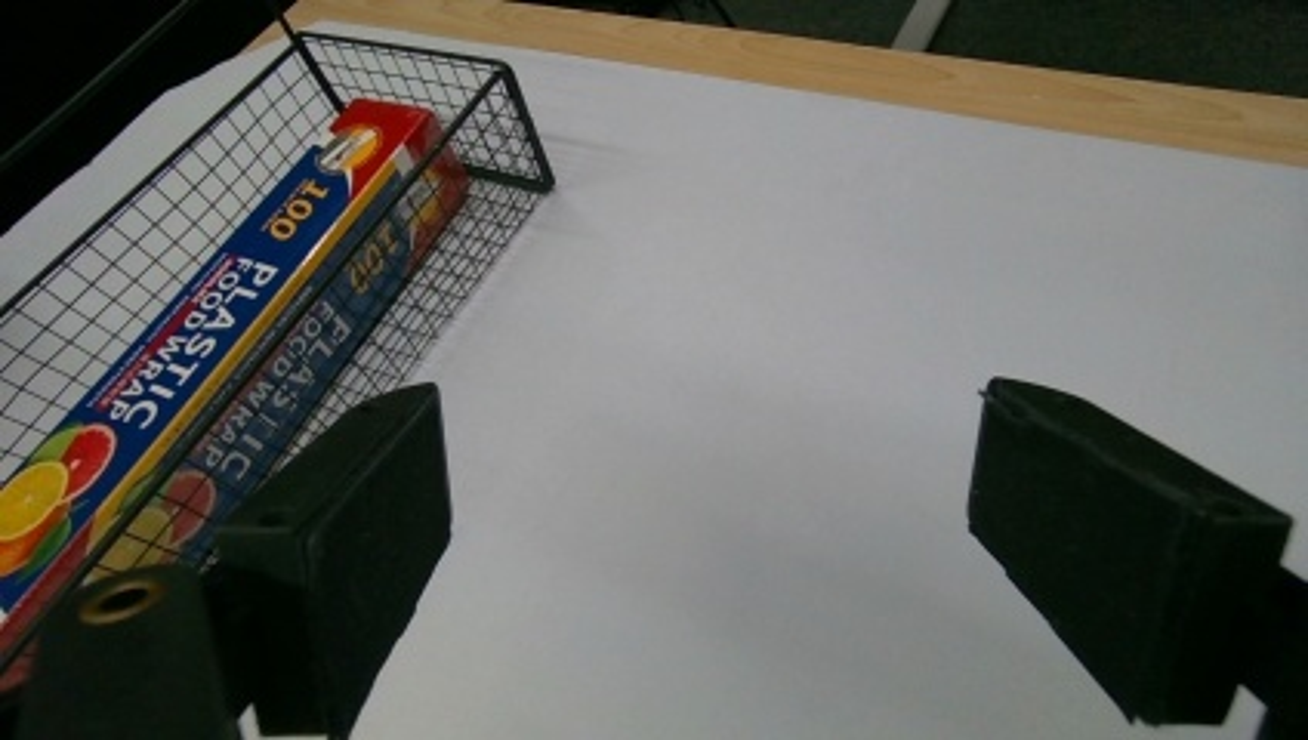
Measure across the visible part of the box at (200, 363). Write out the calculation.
Actual size: about 7.5 cm
Opposite edges: (153, 321), (285, 441)
Apparent size = sqrt((285 - 153)^2 + (441 - 321)^2) = 178 px
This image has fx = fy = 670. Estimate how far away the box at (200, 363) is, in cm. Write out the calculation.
Depth = focal length * actual size / apparent size = 670 * 7.5 / 178 = 28.2 cm
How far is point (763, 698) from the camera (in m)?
0.228
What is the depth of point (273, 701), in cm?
6.4
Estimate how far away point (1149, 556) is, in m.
0.066
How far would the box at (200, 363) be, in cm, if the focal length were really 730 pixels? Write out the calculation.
Depth = focal length * actual size / apparent size = 730 * 7.5 / 178 = 30.8 cm
